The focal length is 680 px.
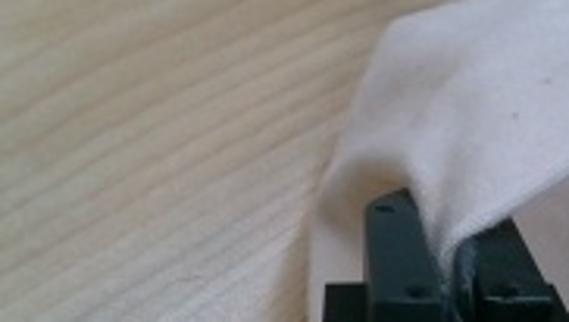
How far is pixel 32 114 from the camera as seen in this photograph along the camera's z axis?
0.16 meters

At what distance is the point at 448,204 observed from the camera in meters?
0.10

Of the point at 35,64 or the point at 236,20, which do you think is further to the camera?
the point at 236,20

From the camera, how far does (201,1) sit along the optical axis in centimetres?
20.2

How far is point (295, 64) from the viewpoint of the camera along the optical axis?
197 millimetres

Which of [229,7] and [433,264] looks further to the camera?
[229,7]

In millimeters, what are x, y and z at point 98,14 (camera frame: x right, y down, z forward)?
(-47, -37, 187)

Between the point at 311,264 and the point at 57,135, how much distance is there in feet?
0.21

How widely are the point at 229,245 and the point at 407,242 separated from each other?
0.07 m

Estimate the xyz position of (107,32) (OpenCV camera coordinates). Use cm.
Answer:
(-4.4, -3.2, 18.4)

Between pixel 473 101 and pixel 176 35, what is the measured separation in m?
0.10

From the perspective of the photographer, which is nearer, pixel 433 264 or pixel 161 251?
pixel 433 264

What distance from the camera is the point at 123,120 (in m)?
0.17

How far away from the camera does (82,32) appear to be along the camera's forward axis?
18.1 cm

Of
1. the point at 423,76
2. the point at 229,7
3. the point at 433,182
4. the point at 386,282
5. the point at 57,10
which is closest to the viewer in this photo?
the point at 386,282

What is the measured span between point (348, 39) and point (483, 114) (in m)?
0.10

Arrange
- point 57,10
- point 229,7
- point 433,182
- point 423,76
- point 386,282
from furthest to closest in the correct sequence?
point 229,7 → point 57,10 → point 423,76 → point 433,182 → point 386,282

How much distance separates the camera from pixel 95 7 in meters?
0.19

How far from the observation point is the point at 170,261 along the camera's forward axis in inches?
5.73

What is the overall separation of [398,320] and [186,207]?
0.284ft

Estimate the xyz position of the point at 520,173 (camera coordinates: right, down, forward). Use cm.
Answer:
(3.5, 0.2, 9.8)

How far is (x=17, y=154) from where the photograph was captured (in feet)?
0.50

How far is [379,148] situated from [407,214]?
0.03m
